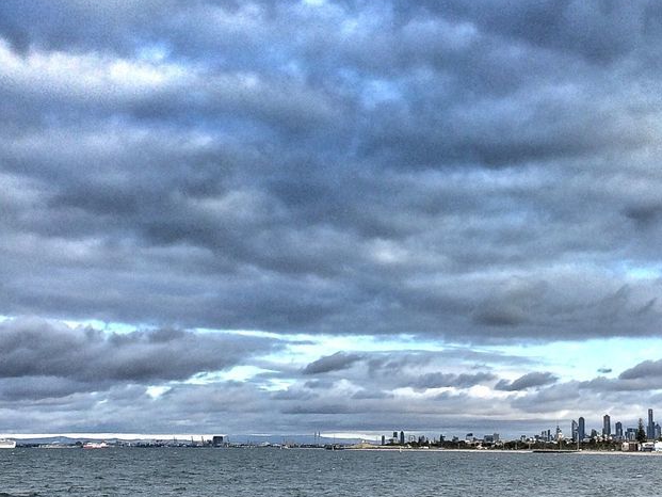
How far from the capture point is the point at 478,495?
208 feet

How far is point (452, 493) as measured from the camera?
67.1m

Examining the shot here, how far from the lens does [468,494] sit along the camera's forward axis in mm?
65195

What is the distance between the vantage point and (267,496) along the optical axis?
2553 inches
